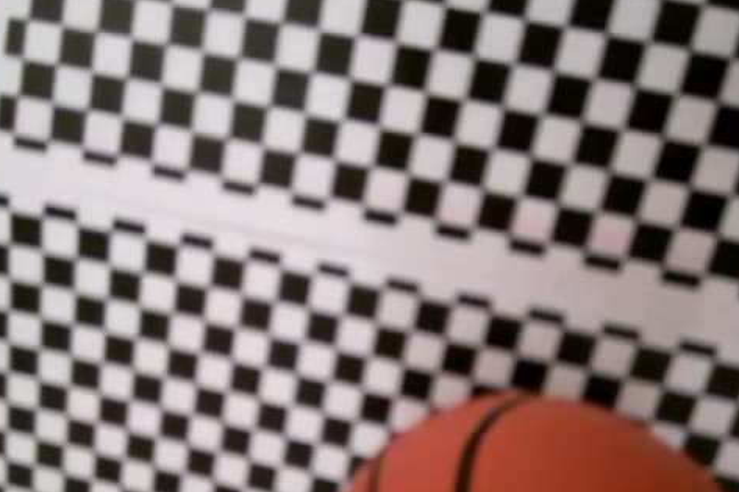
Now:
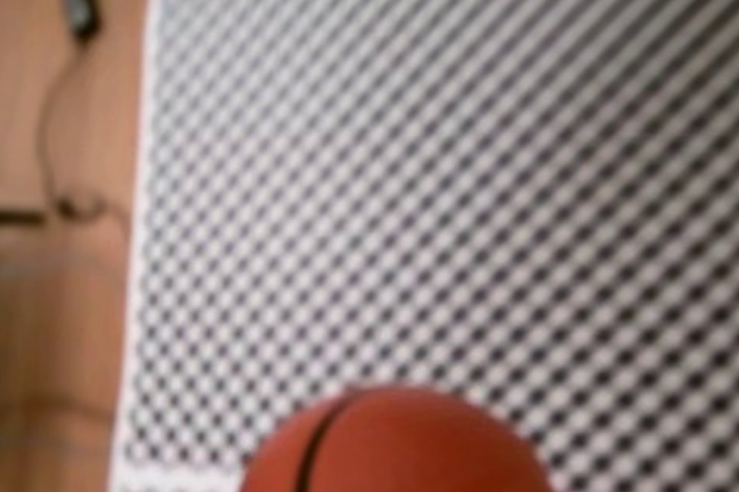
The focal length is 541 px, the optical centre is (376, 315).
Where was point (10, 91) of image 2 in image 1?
out of view
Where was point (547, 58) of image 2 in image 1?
out of view
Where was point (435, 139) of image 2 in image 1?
out of view
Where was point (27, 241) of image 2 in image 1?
out of view
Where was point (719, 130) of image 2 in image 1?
out of view
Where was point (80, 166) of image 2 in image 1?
out of view
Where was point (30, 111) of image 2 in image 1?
out of view
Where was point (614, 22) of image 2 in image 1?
out of view
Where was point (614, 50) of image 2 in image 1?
out of view
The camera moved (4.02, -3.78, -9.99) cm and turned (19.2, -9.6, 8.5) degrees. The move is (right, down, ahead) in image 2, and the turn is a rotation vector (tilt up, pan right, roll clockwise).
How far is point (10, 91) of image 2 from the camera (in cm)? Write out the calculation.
In image 1: out of view, so can't triangulate
Depth ≈ 111.1 cm
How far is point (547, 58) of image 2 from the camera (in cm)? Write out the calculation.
In image 1: out of view, so can't triangulate
Depth ≈ 18.5 cm
